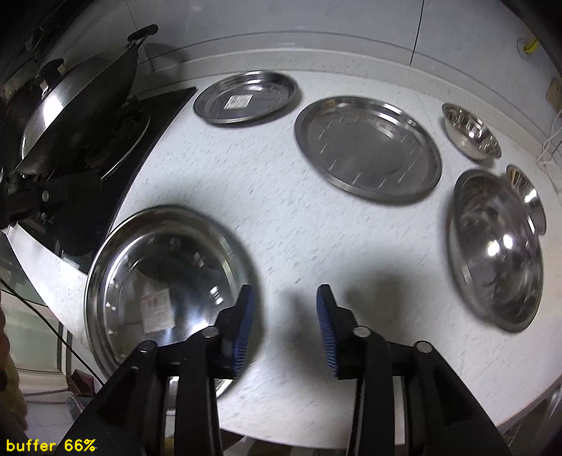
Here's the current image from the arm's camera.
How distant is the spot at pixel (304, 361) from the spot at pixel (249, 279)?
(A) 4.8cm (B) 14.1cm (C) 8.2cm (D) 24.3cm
C
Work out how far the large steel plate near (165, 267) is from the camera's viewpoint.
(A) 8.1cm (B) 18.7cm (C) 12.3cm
B
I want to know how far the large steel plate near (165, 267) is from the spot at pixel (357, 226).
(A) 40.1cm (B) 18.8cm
B
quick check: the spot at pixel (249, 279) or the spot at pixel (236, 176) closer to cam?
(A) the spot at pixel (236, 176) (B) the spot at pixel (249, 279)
B
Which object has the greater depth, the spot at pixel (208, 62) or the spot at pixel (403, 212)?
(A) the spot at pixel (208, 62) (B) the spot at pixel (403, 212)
A
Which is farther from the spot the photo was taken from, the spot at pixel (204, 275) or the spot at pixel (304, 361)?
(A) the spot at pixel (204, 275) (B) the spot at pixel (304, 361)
A
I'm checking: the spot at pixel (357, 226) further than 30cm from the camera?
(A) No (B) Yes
A
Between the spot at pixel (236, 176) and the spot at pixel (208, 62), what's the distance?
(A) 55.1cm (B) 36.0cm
B
